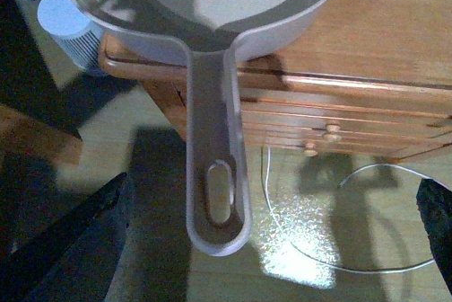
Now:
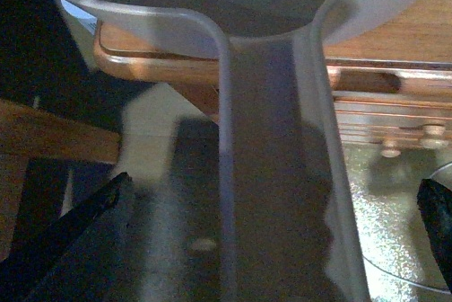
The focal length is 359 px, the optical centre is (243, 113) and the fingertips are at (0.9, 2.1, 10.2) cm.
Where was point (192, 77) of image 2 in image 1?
[163, 78]
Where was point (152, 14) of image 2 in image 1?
[148, 36]
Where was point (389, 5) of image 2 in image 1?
[273, 40]
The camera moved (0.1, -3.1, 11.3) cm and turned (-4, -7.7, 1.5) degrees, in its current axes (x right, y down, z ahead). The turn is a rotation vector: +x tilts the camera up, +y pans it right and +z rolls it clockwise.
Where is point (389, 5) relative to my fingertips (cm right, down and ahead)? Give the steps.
Same point in image 1: (273, 40)
Lens distortion: small
Corrected for the turn = (273, 40) rotated by (4, 7.7, -1.5) degrees = (321, 10)
Shift in x = 321 - 389 = -68 px
Pixels from centre = 321 - 243 = 78 px
Depth = (focal length * move right - pixels from centre * move ahead) / shift = (359 * 0.1 - 78 * 11.3) / (-68) = (35.9 - 881.4) / (-68) = -845.5 / (-68) = 12.4 cm
Right of the camera = (x - centre x) * depth / focal length = (389 - 243) * 12.4 / 359 = 5.0 cm
Down from the camera = (y - centre y) * depth / focal length = (5 - 113) * 12.4 / 359 = -3.7 cm
From the fingertips = (right, down, depth) - fingertips = (5.0, -3.7, 12.4) - (0.9, 2.1, 10.2) = (4.1, -5.8, 2.2) cm
Between the fingers? no
